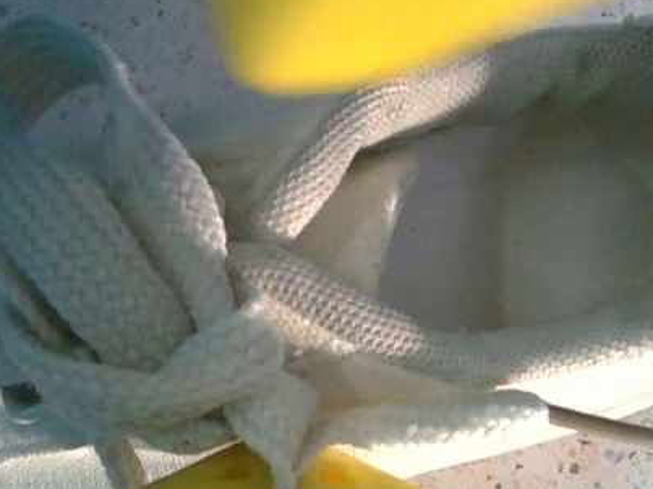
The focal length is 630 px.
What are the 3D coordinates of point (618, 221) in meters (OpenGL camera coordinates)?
(0.062, 0.005, -0.140)

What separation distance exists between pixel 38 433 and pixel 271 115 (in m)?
0.068

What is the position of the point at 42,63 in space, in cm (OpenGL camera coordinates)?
(-4.1, 2.6, -8.9)

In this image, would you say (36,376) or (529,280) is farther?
(529,280)

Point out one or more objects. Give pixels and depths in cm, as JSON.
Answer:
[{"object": "shoe", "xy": [601, 233], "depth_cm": 14.0}]

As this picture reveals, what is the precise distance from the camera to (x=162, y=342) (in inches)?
2.73

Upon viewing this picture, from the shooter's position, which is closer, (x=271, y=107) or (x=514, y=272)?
(x=271, y=107)

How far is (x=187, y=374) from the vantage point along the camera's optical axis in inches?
2.61

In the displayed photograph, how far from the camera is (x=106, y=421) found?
6.7 cm

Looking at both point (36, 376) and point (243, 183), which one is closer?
point (36, 376)

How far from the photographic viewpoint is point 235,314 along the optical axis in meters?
0.070

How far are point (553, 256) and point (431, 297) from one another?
27 mm

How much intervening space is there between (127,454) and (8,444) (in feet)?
0.135

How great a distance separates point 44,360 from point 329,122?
0.048m

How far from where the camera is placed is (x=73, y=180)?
7.5 centimetres

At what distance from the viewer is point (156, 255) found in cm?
7.5

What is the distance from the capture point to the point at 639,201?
0.460ft

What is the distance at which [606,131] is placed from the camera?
0.453 ft
